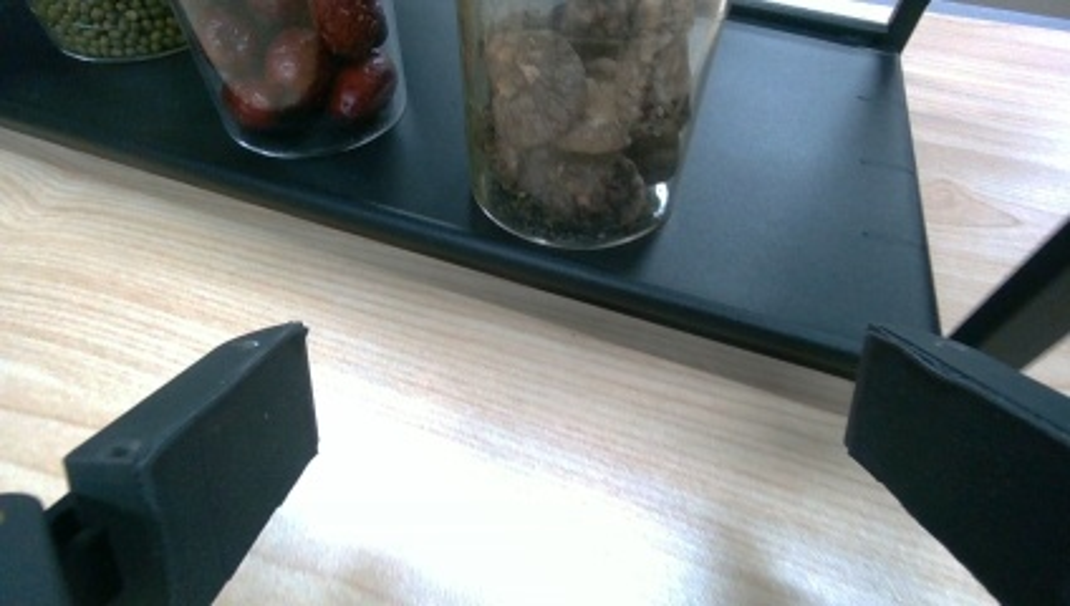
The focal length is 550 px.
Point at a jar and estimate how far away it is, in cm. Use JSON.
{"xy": [584, 69], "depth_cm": 12.1}
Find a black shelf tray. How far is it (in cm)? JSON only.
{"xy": [786, 258], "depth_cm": 15.4}
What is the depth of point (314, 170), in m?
0.175
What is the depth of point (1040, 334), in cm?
10.1
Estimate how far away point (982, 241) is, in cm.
17.6
